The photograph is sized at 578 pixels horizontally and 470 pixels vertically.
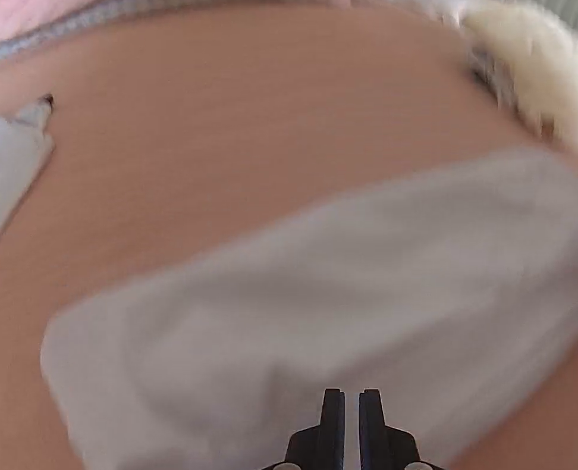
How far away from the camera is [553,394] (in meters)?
0.15

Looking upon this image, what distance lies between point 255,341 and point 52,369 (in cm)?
11.5

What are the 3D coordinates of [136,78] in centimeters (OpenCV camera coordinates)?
(-18.5, -19.1, 38.6)

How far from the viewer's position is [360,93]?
1.200ft

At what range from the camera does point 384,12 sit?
657 mm

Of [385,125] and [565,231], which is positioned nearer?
[565,231]

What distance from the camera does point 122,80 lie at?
15.22 inches

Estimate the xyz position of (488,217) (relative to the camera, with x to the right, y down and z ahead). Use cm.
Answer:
(13.9, -1.7, 23.2)

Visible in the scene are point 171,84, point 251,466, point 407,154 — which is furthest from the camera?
point 171,84

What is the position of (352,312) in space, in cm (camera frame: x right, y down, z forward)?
(3.1, 3.8, 17.7)

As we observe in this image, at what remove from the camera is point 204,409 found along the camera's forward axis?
0.467 feet

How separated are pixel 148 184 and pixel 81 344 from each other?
0.13 meters

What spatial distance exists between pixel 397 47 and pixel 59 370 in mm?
556

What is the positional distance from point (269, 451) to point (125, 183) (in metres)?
0.21

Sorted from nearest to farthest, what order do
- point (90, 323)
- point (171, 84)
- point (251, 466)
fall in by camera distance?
point (251, 466)
point (90, 323)
point (171, 84)

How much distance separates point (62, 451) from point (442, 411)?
0.19m

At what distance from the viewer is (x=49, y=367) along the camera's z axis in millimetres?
158

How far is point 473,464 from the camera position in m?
0.13

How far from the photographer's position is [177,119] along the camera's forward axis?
316mm

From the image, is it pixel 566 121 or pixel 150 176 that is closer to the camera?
pixel 150 176

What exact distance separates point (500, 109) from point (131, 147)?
0.41 meters

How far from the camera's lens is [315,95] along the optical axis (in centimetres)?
35.3

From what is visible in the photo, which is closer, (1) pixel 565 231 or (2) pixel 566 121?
(1) pixel 565 231
